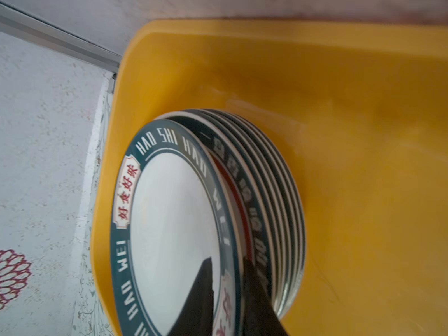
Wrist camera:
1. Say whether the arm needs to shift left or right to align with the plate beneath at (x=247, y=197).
right
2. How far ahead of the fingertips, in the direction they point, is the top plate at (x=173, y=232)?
about 45 millimetres
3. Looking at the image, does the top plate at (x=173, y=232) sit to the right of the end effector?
nope
